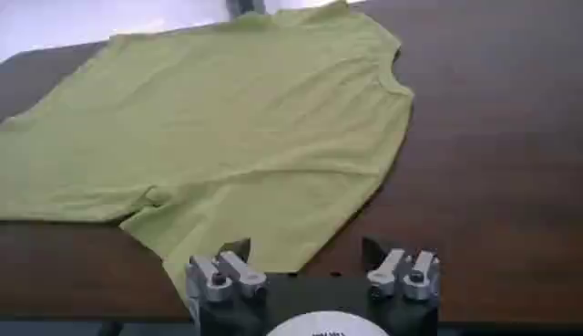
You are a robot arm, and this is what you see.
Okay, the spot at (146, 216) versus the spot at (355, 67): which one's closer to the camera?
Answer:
It looks like the spot at (146, 216) is nearer.
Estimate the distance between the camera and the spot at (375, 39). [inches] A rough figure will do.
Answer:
It's about 15 inches away.
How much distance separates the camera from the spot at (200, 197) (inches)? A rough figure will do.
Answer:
The spot at (200, 197) sits about 11 inches away.
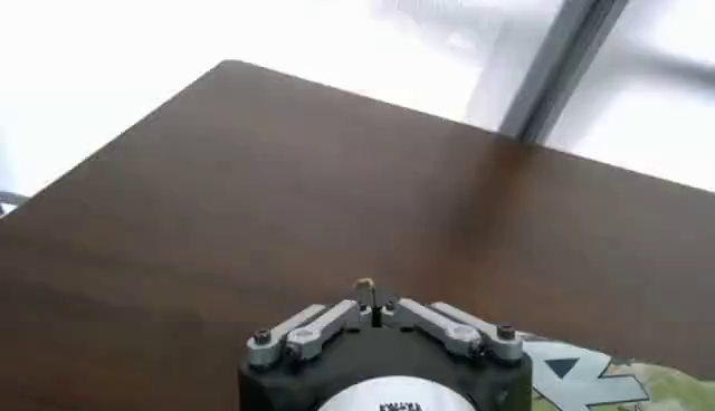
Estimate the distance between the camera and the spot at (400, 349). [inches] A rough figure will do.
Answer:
It's about 5 inches away.
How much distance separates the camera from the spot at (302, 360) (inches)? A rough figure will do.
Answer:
The spot at (302, 360) sits about 5 inches away.
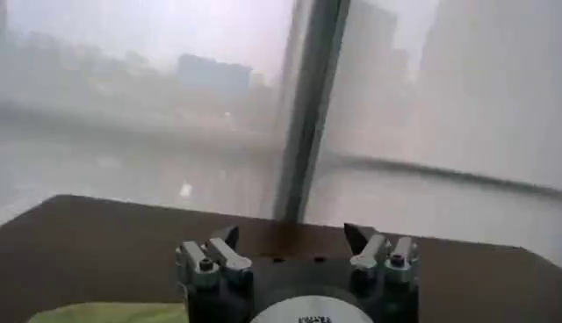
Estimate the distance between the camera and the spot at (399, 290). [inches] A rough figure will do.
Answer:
It's about 5 inches away.
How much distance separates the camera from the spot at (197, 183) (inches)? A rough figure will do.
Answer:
The spot at (197, 183) sits about 22 inches away.
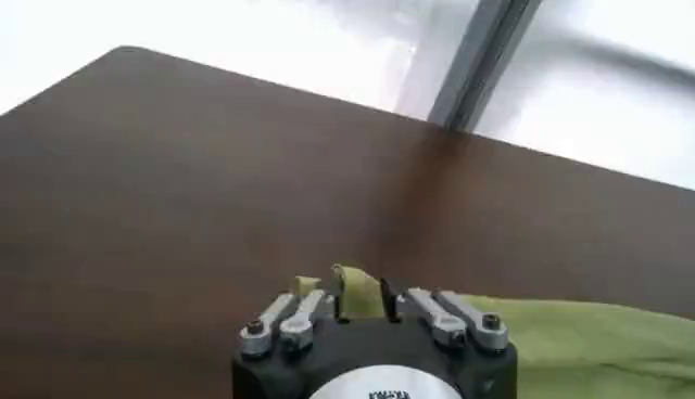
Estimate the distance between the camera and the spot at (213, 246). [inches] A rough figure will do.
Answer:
It's about 11 inches away.
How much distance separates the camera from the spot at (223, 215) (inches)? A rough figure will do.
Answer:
The spot at (223, 215) sits about 12 inches away.
